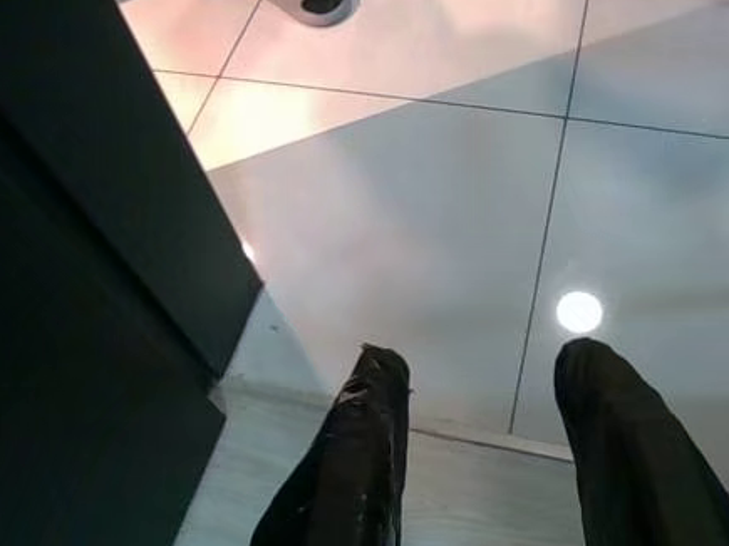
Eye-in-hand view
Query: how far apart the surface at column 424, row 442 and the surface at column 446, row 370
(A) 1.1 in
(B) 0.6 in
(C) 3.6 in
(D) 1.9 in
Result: C
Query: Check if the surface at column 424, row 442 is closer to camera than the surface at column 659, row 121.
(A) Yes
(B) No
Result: A
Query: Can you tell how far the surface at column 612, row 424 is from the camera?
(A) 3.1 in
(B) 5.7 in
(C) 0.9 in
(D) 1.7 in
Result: A
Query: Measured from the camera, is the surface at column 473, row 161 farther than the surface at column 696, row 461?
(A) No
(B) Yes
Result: B
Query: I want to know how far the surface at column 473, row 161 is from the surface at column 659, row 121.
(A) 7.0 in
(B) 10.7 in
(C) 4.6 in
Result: B
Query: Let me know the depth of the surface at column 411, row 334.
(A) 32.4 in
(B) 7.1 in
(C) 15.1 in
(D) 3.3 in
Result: A
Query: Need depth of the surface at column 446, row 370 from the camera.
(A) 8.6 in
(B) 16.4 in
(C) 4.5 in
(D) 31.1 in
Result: D
